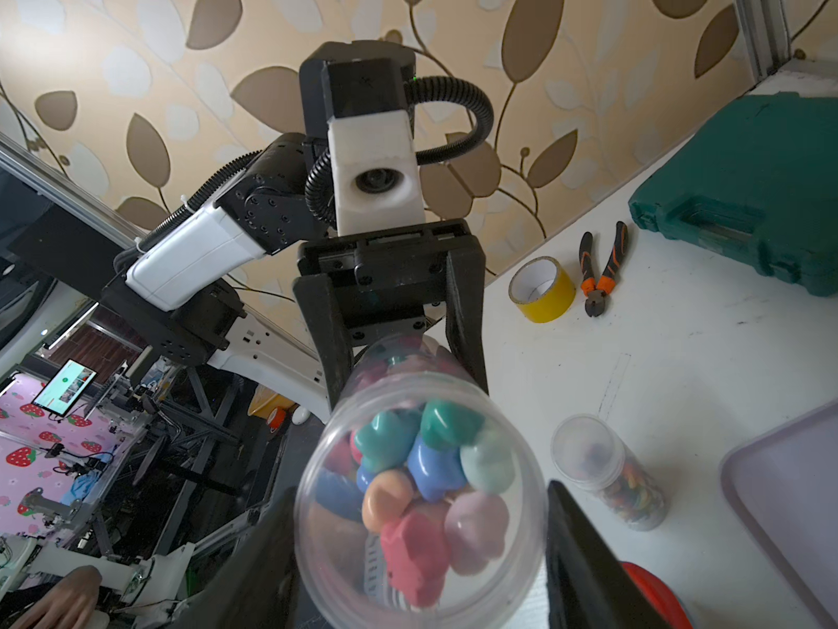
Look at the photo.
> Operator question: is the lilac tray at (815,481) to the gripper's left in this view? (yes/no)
no
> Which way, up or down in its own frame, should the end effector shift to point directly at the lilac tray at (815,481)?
down
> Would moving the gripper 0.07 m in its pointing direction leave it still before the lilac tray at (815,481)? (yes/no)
yes
